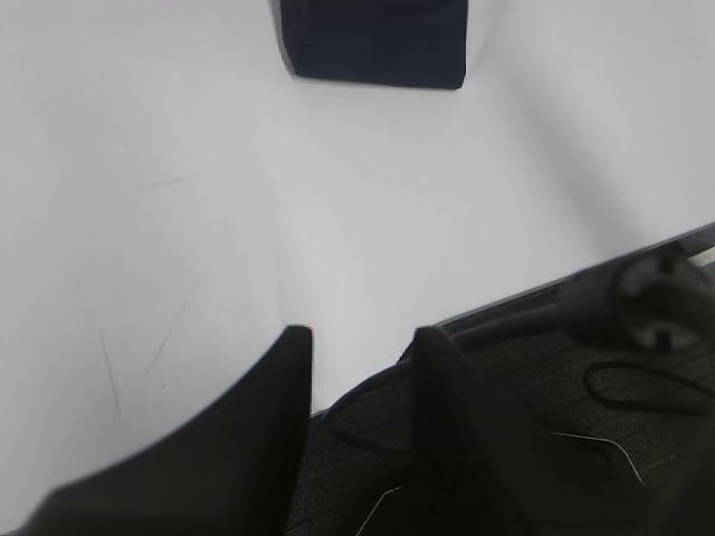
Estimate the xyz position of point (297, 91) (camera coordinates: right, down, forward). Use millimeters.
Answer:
(-45, -119, 414)

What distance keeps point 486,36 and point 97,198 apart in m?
0.321

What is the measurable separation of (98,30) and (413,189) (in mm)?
269

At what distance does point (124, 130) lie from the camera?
1.277ft

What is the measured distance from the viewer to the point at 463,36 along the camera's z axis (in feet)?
1.414

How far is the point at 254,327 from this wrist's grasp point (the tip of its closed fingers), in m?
0.231

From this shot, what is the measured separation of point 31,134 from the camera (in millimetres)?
382

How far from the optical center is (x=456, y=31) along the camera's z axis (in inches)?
16.89

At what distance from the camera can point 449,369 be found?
97 millimetres

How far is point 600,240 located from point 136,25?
38.0 cm

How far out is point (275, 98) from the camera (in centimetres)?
40.9

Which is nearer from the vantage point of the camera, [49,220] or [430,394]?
[430,394]

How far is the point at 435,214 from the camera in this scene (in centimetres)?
38.3

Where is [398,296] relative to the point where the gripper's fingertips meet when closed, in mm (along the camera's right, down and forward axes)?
(24, -1, 236)

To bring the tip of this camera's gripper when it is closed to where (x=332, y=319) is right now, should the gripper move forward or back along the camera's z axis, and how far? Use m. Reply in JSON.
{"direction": "forward", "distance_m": 0.227}

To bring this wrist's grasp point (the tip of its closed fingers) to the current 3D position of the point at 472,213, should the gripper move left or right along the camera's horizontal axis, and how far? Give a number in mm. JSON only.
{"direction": "right", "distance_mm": 78}

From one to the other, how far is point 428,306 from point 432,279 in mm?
19

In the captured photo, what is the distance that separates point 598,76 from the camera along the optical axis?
443 millimetres

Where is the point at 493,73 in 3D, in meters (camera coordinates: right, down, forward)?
(0.107, -0.139, 0.435)

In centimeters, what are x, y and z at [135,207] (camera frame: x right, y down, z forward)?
(-14.7, -2.8, 36.7)

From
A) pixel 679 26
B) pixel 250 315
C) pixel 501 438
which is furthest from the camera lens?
pixel 679 26

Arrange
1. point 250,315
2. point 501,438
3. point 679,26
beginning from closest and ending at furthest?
point 501,438, point 250,315, point 679,26

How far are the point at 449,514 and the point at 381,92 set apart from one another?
14.67 inches

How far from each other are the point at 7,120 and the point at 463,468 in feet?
1.378

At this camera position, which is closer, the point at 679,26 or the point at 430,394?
the point at 430,394

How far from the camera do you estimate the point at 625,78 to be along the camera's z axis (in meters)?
0.444
